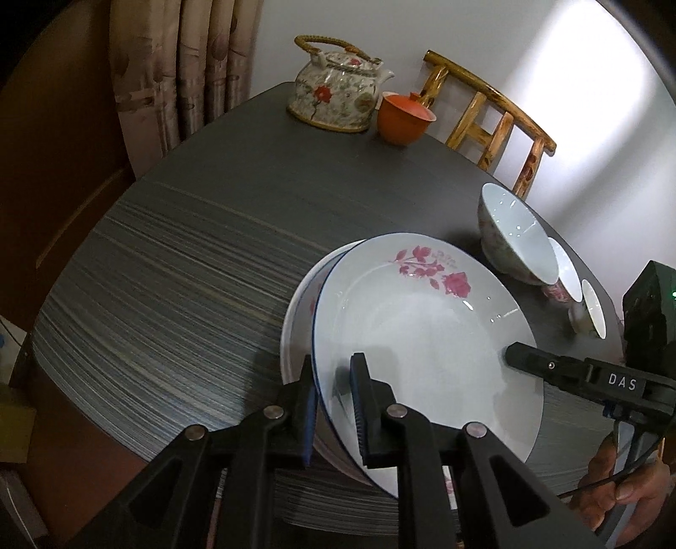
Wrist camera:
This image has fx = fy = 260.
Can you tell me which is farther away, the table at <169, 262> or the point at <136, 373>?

the table at <169, 262>

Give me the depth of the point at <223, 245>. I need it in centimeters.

19.0 cm

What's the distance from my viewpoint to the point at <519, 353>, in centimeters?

14.6 cm

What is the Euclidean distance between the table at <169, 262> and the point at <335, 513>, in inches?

8.4 in

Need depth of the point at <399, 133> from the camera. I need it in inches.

12.3 in

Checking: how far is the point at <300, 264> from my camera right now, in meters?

0.201 m

